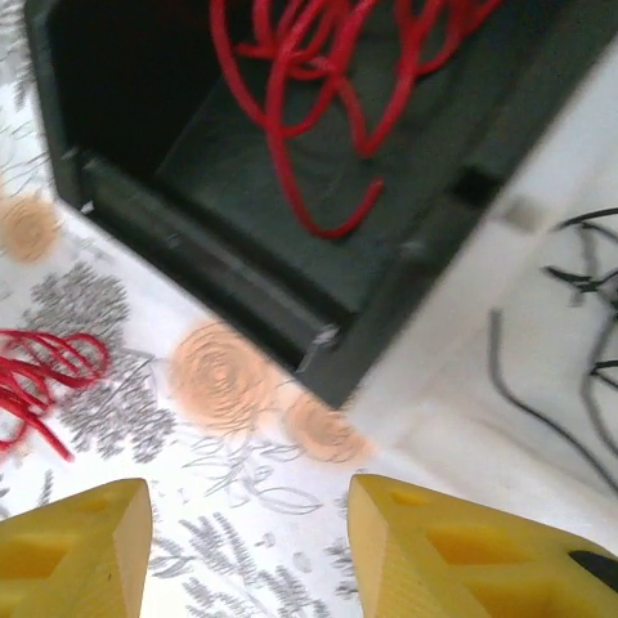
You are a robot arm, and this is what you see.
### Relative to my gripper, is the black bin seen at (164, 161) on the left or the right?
left

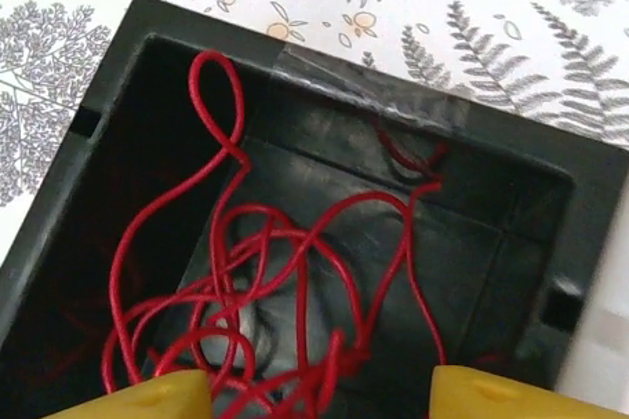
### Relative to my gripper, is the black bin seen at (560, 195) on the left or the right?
right

